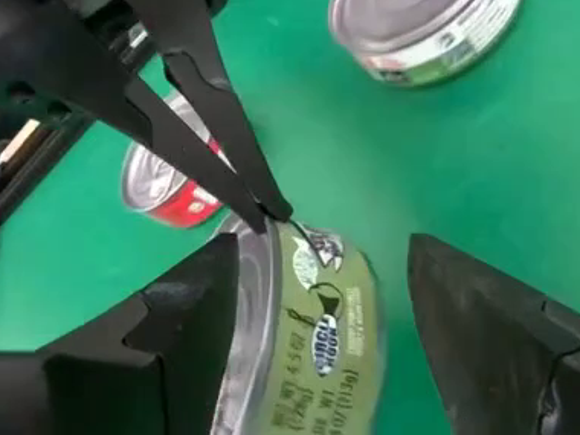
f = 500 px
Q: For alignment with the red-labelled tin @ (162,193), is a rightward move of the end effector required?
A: No.
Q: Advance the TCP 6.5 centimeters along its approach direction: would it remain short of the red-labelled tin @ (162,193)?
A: Yes.
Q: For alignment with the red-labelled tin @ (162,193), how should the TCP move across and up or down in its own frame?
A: 7.9 centimeters to the left and 5.5 centimeters down.
